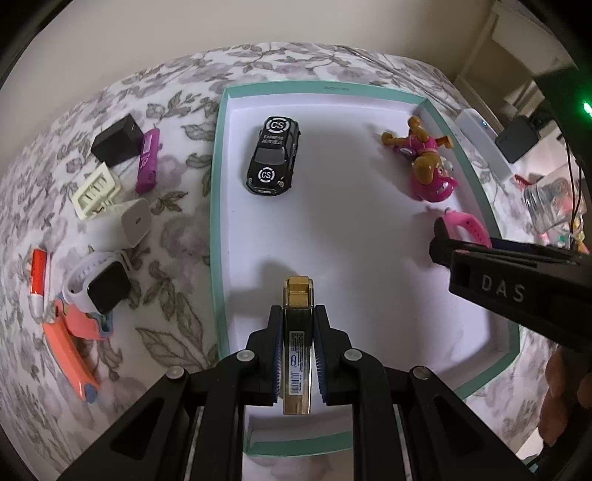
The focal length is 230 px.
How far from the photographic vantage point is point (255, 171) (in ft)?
0.503

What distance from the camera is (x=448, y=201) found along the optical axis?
17.9cm

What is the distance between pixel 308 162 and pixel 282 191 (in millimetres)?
40

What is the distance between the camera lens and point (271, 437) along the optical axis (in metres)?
0.112

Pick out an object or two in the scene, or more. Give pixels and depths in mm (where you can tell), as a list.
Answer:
- black toy car [274,155]: 151 mm
- purple stick [148,161]: 166 mm
- white smartwatch [98,289]
- red tube [37,272]
- cream clip [94,191]
- orange strap [70,344]

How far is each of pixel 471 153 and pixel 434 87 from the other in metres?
0.166

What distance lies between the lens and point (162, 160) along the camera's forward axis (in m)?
0.178

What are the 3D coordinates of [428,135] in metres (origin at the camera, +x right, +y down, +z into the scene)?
(0.113, -0.100, 0.149)

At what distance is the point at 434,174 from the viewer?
14.4 centimetres

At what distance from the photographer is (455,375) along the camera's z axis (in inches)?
5.21

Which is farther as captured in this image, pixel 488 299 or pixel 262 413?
pixel 262 413

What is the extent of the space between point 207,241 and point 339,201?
0.339ft

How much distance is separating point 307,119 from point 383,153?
81 mm

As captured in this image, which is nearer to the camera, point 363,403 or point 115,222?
point 363,403

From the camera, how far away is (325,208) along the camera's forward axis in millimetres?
166

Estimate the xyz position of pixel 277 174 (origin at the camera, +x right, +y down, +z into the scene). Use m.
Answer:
(-0.012, -0.056, 0.153)

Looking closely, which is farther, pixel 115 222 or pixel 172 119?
pixel 172 119

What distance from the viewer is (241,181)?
170 millimetres
